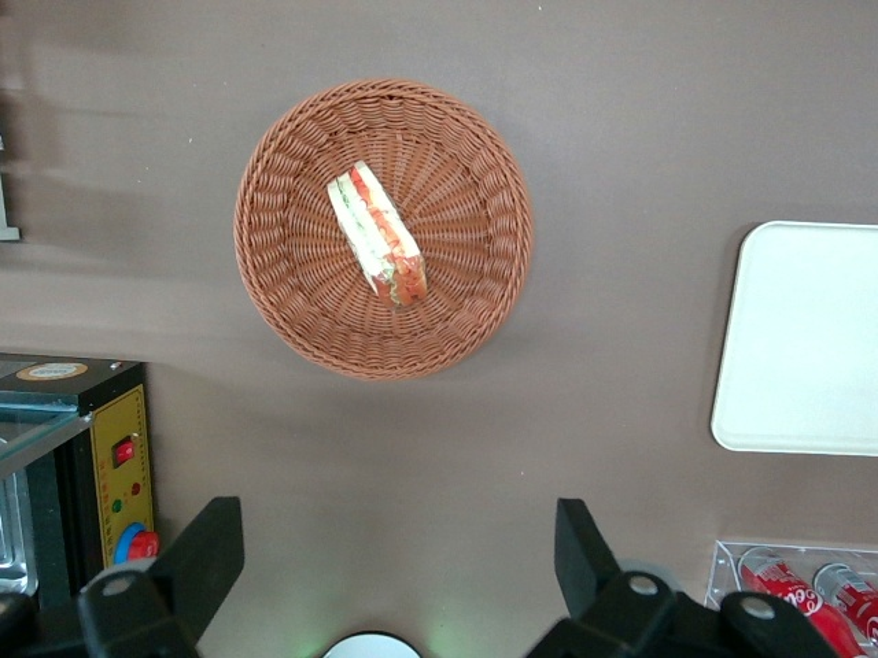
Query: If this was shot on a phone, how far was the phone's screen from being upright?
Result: About 77°.
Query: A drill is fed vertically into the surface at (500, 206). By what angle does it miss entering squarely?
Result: About 57°.
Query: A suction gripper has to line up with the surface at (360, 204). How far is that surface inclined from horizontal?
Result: About 47°.
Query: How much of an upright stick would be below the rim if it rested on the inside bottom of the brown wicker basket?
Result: About 5 centimeters.
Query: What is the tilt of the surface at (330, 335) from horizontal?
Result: About 58°.
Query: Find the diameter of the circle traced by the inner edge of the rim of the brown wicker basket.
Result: About 27 centimeters.
